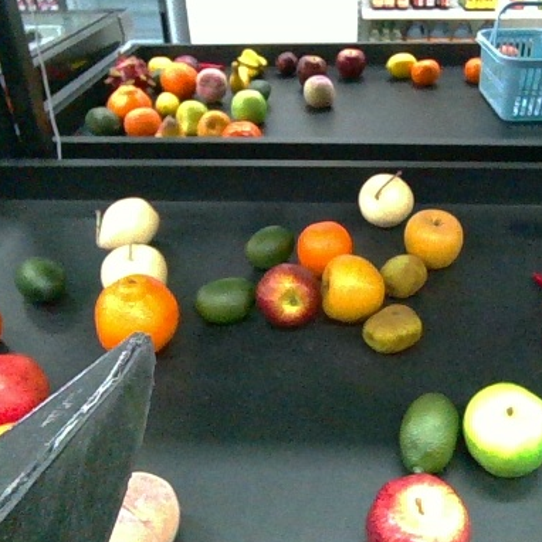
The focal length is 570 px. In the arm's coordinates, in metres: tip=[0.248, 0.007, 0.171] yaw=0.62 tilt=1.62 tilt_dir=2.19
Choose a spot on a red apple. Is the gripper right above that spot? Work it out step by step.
Red apple: at (416, 520)
Going straight down, the gripper lands: below the picture
Gap right in the picture ≈ 0.048 m
Gap up in the picture ≈ 0.204 m
Picture right, in the arm's axes = (cos(yaw), sin(yaw)) = (cos(0.62), sin(0.62)) = (0.814, 0.581)
Picture up, in the arm's axes = (-sin(yaw), cos(yaw)) = (-0.581, 0.814)
Move = gap right × picture right + gap up × picture up = 0.048 × (0.814, 0.581) + 0.204 × (-0.581, 0.814) = (-0.079, 0.194) m
New position = tip + move = (0.248, 0.007) + (-0.079, 0.194) = (0.169, 0.201) m
Distance to move = √((-0.079)² + 0.194²) = 0.209 m
Lined up (within 0.02 m)? 0.209 ≥ 0.02, so no
